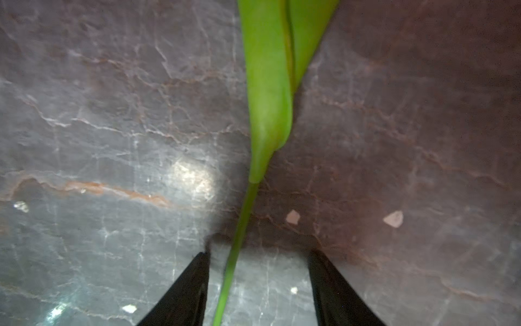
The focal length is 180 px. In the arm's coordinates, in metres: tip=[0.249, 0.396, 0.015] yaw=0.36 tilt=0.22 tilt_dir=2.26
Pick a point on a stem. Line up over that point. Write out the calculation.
Stem: pixel (239, 239)
Where the gripper would land: (258, 259)
Offset right in the picture: about -0.010 m
Offset up in the picture: about 0.011 m
Picture right, in the arm's axes = (cos(yaw), sin(yaw)) = (cos(0.36), sin(0.36)) = (0.936, 0.352)
Picture up, in the arm's axes = (-sin(yaw), cos(yaw)) = (-0.352, 0.936)
Move = offset right * picture right + offset up * picture up = -0.010 * (0.936, 0.352) + 0.011 * (-0.352, 0.936) = (-0.013, 0.007) m
Target = tip + move = (0.249, 0.396) + (-0.013, 0.007) = (0.236, 0.403) m
Length of the move = sqrt((-0.013)^2 + 0.007^2) = 0.015 m
Lined up before the move (within 0.02 m)? 0.015 < 0.02, so yes
